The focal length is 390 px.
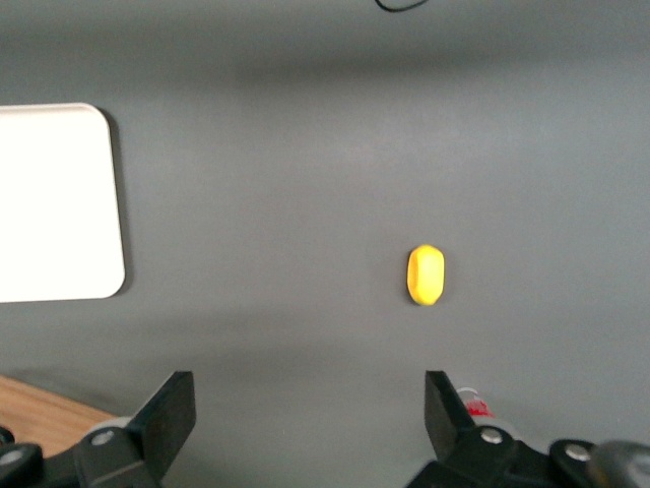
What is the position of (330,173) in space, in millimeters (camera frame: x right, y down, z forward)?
(1, -99, 543)

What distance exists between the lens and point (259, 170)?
21.18 inches

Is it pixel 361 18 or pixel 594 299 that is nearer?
pixel 361 18

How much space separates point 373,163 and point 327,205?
0.087m

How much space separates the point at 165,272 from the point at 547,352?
1.898 feet

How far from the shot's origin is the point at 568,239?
56.9 centimetres

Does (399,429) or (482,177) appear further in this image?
(399,429)

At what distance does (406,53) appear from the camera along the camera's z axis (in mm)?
527

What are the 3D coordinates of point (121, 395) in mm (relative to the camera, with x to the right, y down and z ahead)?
(-305, 222, 569)

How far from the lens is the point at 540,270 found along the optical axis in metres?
0.573

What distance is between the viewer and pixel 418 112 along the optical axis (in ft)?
1.764

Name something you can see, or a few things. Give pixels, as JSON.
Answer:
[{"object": "bottle", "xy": [477, 410]}]

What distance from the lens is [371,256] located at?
1.838 ft

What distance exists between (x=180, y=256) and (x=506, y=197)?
470 mm

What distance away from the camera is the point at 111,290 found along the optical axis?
549 millimetres

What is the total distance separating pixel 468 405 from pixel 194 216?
0.490 meters

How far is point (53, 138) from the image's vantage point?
1.707ft
